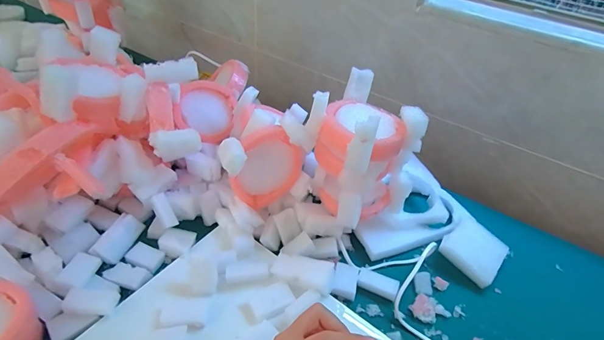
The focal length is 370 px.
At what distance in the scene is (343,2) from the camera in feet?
2.19

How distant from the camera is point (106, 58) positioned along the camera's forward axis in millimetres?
507

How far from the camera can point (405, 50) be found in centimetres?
66.2

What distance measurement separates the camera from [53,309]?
394 mm

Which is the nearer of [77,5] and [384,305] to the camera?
[384,305]

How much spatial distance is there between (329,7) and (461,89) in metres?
0.29

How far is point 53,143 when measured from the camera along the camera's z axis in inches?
16.11

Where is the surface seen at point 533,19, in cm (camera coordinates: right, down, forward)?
(35.9, -23.3, 56.7)

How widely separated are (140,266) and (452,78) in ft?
1.90

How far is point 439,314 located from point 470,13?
0.45m

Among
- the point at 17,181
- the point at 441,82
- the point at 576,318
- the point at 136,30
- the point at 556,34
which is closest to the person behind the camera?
the point at 17,181

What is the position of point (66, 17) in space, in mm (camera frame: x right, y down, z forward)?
(-472, -305, 732)

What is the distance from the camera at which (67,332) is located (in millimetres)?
384

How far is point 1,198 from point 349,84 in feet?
1.37

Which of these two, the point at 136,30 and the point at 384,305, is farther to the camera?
the point at 136,30

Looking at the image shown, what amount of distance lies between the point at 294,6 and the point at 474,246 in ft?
1.82

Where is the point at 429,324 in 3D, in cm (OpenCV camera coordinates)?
(15.0, 18.1, 43.0)

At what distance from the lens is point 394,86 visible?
71.3cm

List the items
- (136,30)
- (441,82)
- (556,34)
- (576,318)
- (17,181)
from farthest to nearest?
1. (136,30)
2. (441,82)
3. (556,34)
4. (576,318)
5. (17,181)

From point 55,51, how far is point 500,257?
0.63 metres

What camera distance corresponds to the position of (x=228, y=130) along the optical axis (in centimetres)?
57.7

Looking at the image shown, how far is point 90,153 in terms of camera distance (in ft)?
1.53
